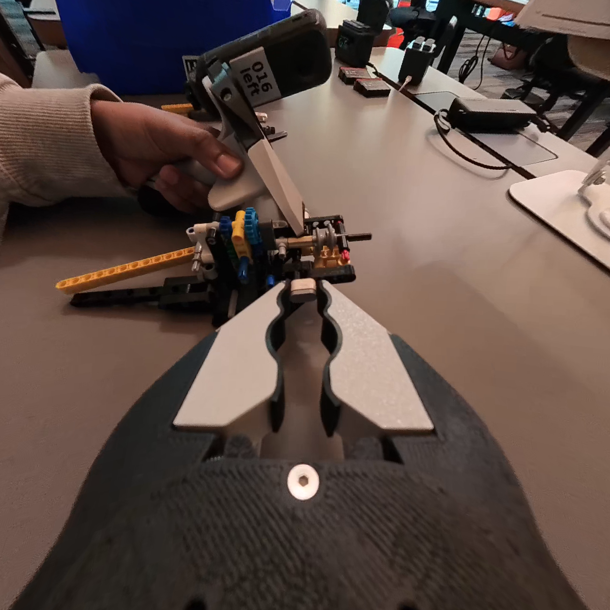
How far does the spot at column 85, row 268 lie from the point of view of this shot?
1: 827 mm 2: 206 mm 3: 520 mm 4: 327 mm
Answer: 2: 206 mm
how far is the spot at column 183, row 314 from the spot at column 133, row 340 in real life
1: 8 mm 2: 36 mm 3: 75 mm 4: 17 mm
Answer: 2: 36 mm
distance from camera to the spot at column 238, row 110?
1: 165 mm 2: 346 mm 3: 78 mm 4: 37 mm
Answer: 1: 165 mm
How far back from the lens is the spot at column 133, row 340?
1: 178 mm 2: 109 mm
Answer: 1: 178 mm
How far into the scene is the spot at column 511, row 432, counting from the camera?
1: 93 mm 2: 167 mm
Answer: 2: 167 mm
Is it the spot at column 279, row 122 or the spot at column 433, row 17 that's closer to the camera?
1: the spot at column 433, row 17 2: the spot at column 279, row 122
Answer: 2: the spot at column 279, row 122
